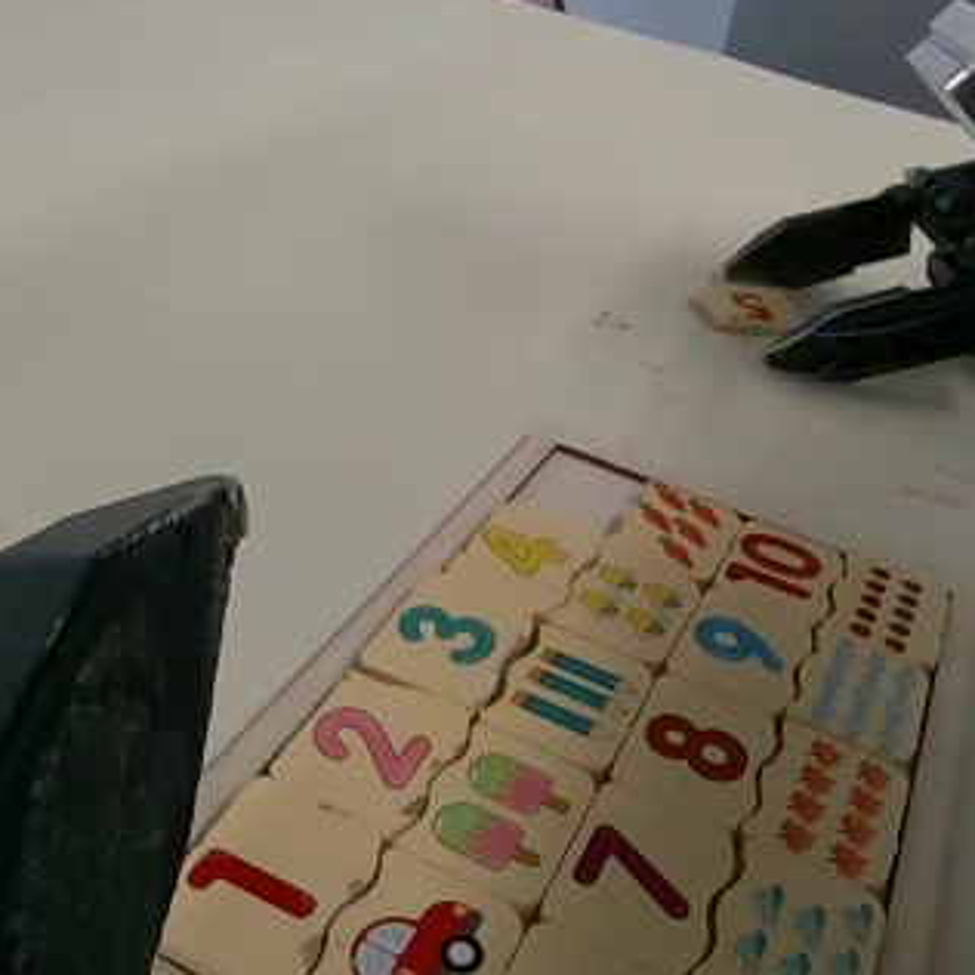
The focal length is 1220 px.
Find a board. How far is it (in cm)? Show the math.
Location: (516, 834)
Opposite edges: (230, 746), (943, 862)
Size in pixels = √((943 - 230)² + (862 - 746)²) = 722 px
Physical size ≈ 14.0 cm
Depth = focal length · physical size / size in pixels = 1220 · 14.0 / 722 = 23.7 cm
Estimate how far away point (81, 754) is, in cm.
6.8
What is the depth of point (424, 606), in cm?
27.2
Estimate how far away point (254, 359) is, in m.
0.358
